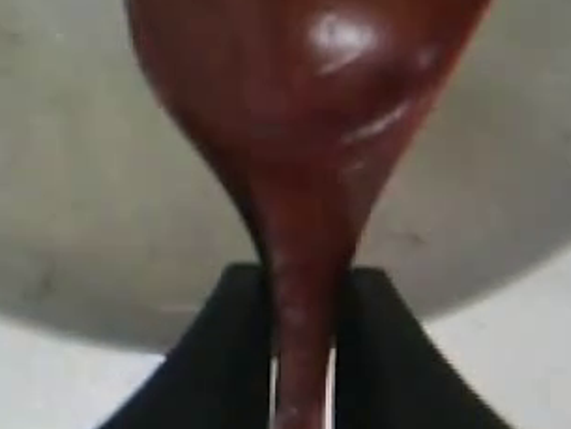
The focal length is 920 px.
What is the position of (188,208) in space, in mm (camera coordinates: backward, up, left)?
(-154, 1, 16)

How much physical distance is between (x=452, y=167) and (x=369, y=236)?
1.7 centimetres

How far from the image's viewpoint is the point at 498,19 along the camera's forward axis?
0.146 m

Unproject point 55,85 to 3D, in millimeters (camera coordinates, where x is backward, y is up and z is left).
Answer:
(-152, 21, 38)

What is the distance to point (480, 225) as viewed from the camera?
0.464ft

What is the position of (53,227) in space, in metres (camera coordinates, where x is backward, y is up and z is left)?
(-0.143, -0.002, 0.036)

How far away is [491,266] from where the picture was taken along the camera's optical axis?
14.0 cm

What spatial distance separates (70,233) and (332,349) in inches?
2.33

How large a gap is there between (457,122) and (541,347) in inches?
4.11

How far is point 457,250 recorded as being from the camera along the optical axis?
0.467 ft

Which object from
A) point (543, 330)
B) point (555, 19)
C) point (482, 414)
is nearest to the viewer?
point (482, 414)

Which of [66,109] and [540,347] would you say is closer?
[66,109]

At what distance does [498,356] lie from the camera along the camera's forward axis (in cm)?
23.4

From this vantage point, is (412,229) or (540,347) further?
(540,347)

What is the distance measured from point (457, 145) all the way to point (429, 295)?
0.94 inches

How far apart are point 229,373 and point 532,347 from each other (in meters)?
0.159

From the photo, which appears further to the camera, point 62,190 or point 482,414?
point 62,190

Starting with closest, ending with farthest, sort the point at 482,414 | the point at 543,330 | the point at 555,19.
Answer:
1. the point at 482,414
2. the point at 555,19
3. the point at 543,330

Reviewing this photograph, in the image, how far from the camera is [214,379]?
8.8 cm

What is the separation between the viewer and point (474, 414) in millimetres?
85

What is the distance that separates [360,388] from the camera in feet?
0.295

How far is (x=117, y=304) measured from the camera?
0.143 meters
